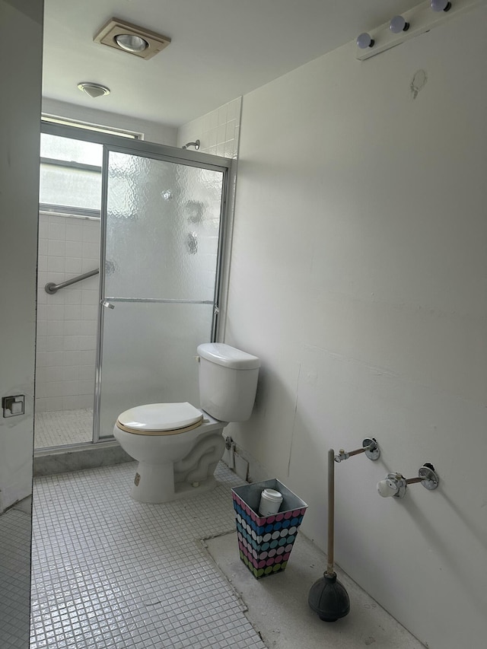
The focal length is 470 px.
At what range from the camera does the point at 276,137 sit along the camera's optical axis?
8.11ft

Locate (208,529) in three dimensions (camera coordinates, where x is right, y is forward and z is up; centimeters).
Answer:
(-17, 226, -99)

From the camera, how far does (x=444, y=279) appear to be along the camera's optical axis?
157cm

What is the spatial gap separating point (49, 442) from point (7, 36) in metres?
2.48

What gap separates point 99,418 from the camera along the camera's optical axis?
9.16 ft

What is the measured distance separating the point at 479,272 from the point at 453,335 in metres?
0.22

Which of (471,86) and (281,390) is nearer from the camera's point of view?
(471,86)

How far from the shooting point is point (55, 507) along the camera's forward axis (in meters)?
2.34

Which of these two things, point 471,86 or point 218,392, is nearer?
point 471,86

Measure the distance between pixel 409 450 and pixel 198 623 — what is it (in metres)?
0.98

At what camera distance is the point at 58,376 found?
3.52m

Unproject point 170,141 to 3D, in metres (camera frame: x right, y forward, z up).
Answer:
(-0.57, 3.61, 1.42)

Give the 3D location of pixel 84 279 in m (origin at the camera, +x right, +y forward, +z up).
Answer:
(-1.20, 3.52, 0.34)

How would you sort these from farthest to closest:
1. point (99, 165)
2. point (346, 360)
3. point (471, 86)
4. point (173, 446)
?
point (99, 165), point (173, 446), point (346, 360), point (471, 86)

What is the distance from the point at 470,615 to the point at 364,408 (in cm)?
75

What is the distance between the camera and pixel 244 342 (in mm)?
2781

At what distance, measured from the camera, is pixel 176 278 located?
2904 mm

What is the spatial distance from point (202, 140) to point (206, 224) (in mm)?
711

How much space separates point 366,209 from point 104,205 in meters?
1.45

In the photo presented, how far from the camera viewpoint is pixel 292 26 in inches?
74.7

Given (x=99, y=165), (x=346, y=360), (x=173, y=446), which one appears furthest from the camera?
(x=99, y=165)

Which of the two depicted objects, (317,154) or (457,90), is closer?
(457,90)

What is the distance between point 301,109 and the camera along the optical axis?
2.27 meters
